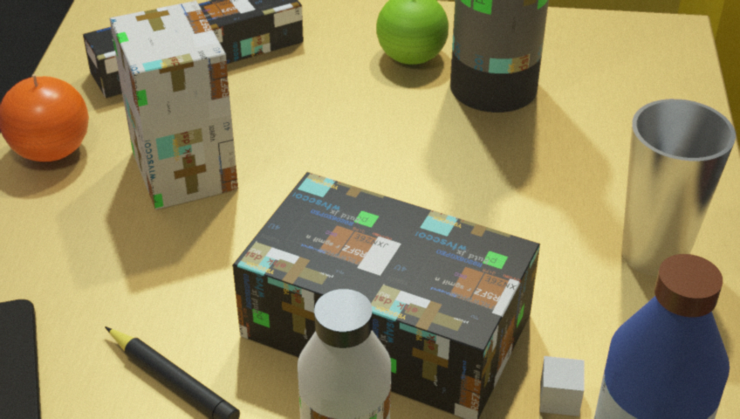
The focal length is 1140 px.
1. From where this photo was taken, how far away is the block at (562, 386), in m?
0.708
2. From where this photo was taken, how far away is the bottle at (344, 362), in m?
0.596
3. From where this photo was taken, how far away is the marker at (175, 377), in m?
0.728
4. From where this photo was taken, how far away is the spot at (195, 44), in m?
0.810
